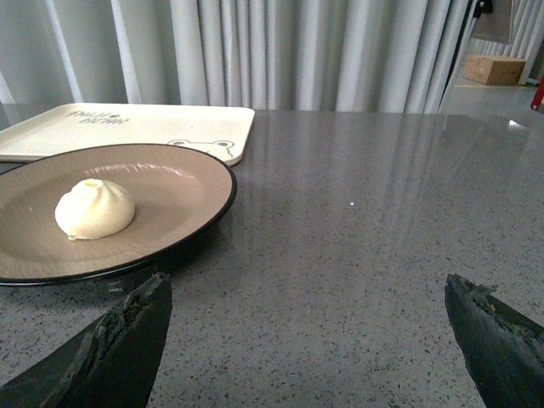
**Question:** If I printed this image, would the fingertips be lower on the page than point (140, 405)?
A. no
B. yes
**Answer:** A. no

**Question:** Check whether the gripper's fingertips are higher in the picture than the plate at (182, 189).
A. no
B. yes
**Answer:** A. no

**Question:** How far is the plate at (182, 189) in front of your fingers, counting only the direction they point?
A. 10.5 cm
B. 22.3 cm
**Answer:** B. 22.3 cm

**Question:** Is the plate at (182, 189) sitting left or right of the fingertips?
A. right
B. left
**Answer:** B. left

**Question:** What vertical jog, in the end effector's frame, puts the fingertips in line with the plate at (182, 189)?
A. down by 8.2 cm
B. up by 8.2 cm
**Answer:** A. down by 8.2 cm

